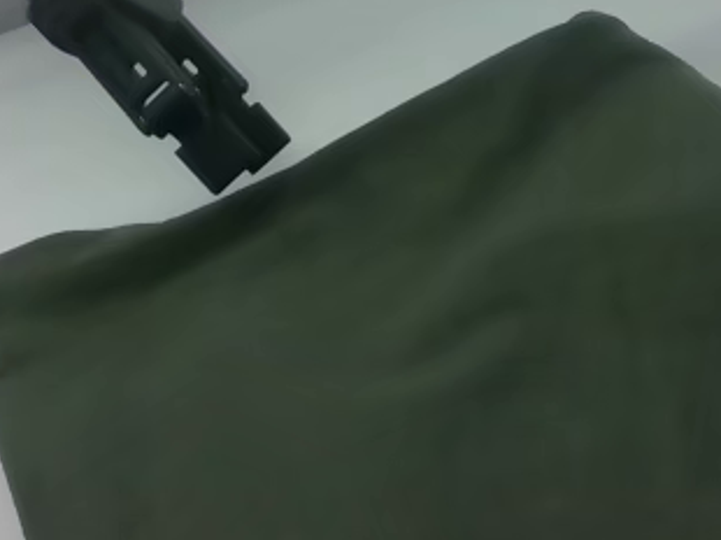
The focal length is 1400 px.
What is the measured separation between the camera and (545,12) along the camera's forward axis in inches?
22.53

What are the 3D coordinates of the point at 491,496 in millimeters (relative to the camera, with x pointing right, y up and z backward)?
(30, -51, -326)

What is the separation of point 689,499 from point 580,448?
0.031 meters

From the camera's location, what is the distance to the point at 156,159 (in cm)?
54.3

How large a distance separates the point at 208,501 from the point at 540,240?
0.403ft

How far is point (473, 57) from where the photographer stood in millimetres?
551

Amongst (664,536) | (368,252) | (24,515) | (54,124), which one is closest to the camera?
(664,536)

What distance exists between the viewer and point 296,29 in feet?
2.065

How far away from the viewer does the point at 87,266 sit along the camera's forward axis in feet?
1.456

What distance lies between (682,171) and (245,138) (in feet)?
0.435

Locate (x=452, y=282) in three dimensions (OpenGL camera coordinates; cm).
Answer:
(2.6, -0.4, -39.3)

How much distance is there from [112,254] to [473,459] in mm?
158

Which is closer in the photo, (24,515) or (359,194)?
(24,515)

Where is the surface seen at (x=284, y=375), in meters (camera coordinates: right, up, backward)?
(-0.020, -0.028, -0.376)

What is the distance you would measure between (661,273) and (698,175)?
45 millimetres

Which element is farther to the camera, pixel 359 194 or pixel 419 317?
pixel 359 194

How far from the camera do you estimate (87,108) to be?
0.608 metres

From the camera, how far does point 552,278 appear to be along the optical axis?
38.5 centimetres

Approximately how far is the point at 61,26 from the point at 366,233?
110 millimetres

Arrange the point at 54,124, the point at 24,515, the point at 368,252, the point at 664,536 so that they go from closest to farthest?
the point at 664,536
the point at 24,515
the point at 368,252
the point at 54,124

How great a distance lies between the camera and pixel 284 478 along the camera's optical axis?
34.4cm

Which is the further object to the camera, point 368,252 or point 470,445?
point 368,252

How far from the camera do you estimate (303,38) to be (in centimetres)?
61.5
